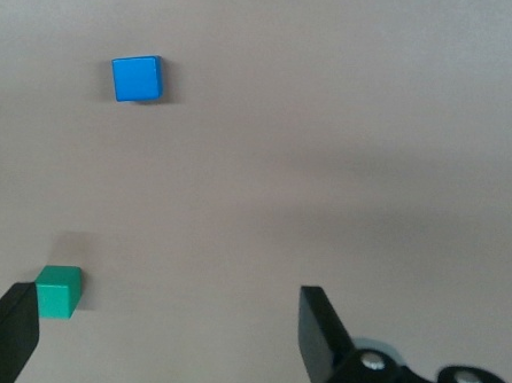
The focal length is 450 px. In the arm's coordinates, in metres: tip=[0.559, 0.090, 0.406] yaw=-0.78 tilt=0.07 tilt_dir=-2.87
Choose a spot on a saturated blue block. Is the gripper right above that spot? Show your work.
Saturated blue block: pixel (137, 75)
Spot straight below the gripper: (201, 125)
Offset right in the picture ≈ -0.072 m
Offset up in the picture ≈ 0.068 m
Picture right, in the arm's axes = (cos(yaw), sin(yaw)) = (cos(-0.78), sin(-0.78)) = (0.711, -0.703)
Picture up, in the arm's axes = (-sin(yaw), cos(yaw)) = (0.703, 0.711)
Move = offset right · picture right + offset up · picture up = -0.072 · (0.711, -0.703) + 0.068 · (0.703, 0.711) = (-0.003, 0.099) m
Goal = tip + move = (0.559, 0.090) + (-0.003, 0.099) = (0.556, 0.189) m
Distance to move = √((-0.003)² + 0.099²) = 0.099 m
Lined up (within 0.02 m)? 0.099 ≥ 0.02, so no
